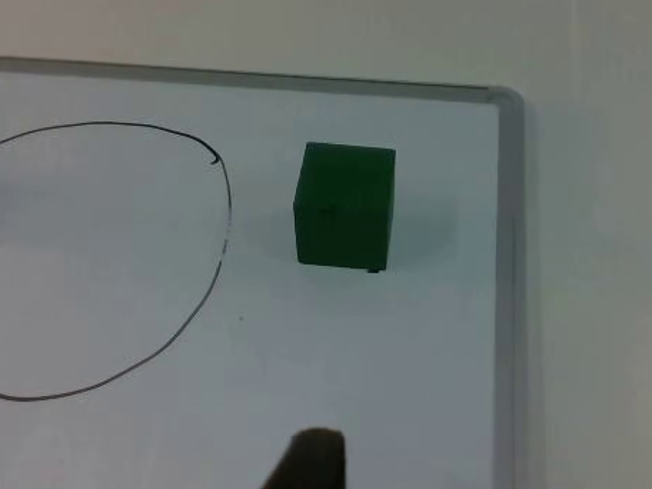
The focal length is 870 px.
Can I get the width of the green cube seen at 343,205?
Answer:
My estimate is 5.1 cm.
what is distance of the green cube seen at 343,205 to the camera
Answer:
About 44.8 cm from the camera.
